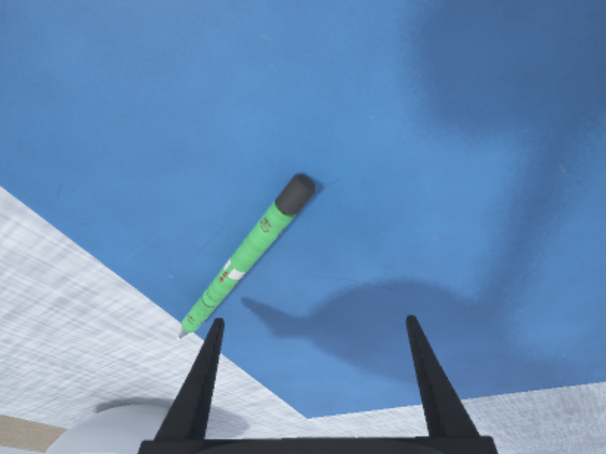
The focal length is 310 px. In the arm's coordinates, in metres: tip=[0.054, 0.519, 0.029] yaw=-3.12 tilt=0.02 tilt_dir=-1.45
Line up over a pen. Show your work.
Pen: pixel (252, 249)
Going straight down, the gripper lands at: (314, 291)
Offset right in the picture ≈ -0.022 m
Offset up in the picture ≈ 0.036 m
Picture right, in the arm's axes = (cos(yaw), sin(yaw)) = (cos(-3.12), sin(-3.12)) = (-1.000, -0.022)
Picture up, in the arm's axes = (-sin(yaw), cos(yaw)) = (0.022, -1.000)
Move = offset right * picture right + offset up * picture up = -0.022 * (-1.000, -0.022) + 0.036 * (0.022, -1.000) = (0.023, -0.036) m
Target = tip + move = (0.054, 0.519) + (0.023, -0.036) = (0.077, 0.483) m
Length of the move = sqrt(0.023^2 + (-0.036)^2) = 0.043 m
Lined up already (within 0.02 m)? 0.043 >= 0.02, so no
